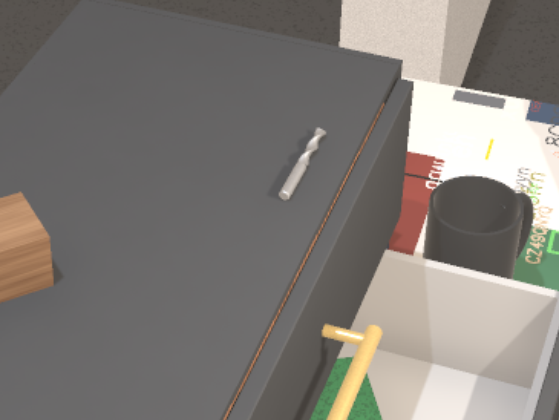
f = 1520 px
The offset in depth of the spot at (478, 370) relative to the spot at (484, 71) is -149.9 cm.
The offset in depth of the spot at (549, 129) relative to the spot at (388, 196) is 40.0 cm.
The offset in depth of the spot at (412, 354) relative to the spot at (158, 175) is 25.1 cm.
